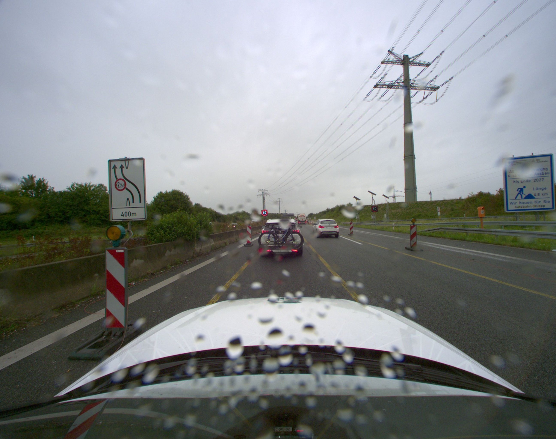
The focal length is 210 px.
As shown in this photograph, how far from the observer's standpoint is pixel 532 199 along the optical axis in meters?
15.7

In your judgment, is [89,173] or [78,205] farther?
[78,205]

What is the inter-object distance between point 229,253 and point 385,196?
145 ft

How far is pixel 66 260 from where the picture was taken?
160 inches

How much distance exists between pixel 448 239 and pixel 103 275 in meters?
17.8

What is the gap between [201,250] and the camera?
9095mm

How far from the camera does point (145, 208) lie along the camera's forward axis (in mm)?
6833

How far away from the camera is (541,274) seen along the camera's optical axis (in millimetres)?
5267

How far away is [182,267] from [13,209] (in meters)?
56.5

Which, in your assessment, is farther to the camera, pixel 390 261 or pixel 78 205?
pixel 78 205

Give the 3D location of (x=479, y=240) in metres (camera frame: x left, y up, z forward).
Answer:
(-11.77, -1.30, 12.37)

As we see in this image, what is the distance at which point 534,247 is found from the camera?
9.47m

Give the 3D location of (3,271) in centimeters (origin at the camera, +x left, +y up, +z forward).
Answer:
(455, -86, 340)

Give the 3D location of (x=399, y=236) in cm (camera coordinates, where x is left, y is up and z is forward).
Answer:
(-931, -145, 1646)

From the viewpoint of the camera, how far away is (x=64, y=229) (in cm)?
4261

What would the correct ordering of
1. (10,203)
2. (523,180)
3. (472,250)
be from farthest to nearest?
(10,203), (523,180), (472,250)

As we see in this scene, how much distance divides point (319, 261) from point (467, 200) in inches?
2442

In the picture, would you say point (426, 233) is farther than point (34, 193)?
No

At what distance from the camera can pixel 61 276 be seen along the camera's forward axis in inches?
152

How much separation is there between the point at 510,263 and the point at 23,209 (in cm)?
6733

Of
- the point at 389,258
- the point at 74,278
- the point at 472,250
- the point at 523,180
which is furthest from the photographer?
the point at 523,180

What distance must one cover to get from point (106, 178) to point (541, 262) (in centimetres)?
1430

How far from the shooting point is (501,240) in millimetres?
11378
